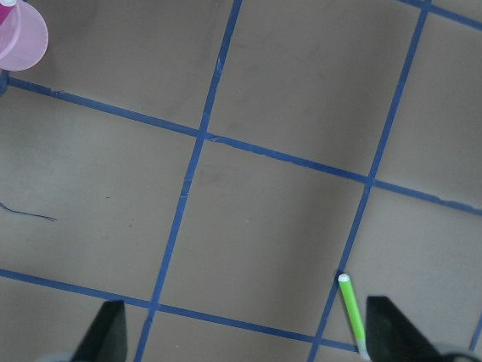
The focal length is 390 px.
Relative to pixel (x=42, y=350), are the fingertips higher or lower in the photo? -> higher
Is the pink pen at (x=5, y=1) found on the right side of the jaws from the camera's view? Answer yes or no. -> no
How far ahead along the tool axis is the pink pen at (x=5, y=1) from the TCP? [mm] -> 217 millimetres
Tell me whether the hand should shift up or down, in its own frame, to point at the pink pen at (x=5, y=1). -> up
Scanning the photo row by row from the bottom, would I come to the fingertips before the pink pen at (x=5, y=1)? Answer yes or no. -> yes
